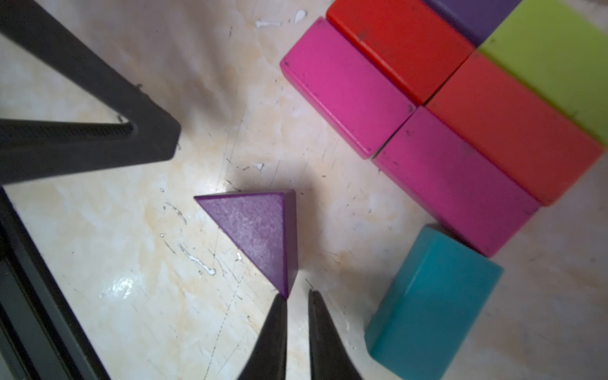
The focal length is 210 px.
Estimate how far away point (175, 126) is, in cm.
8.9
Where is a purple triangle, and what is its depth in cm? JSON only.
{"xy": [254, 217], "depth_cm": 8.9}
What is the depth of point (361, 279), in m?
0.111
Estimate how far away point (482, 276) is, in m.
0.089
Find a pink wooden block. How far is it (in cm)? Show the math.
Location: (362, 104)
Endpoints: (296, 43), (391, 134)
Size in pixels = √((391 − 296)² + (134 − 43)²) = 132 px
Actual size ≈ 6.0 cm
Distance from the camera = focal length × actual size ÷ size in pixels = 210 × 6.0 ÷ 132 = 9.5 cm
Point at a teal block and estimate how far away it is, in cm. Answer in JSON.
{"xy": [446, 279], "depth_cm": 9.1}
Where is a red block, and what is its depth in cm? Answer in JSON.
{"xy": [533, 143], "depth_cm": 8.6}
